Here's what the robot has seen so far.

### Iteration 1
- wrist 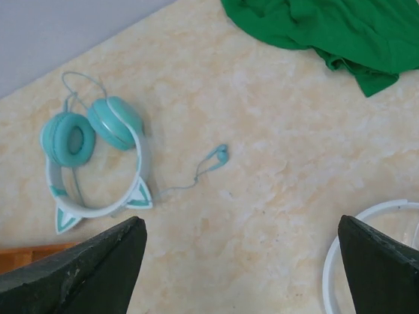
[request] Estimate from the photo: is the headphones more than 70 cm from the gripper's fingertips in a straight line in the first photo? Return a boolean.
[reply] False
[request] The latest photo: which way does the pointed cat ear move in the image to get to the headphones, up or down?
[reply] Up

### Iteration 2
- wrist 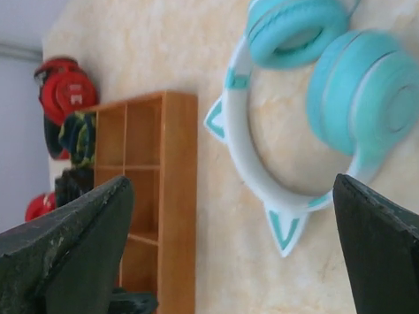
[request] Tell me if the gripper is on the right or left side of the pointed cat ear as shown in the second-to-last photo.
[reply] Right
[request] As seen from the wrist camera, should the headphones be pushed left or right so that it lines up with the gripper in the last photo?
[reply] Left
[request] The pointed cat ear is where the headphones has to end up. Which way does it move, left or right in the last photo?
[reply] Left
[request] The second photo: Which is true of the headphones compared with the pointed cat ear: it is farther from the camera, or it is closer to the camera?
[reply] Closer
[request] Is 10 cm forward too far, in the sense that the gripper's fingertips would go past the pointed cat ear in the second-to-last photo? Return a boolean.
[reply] False
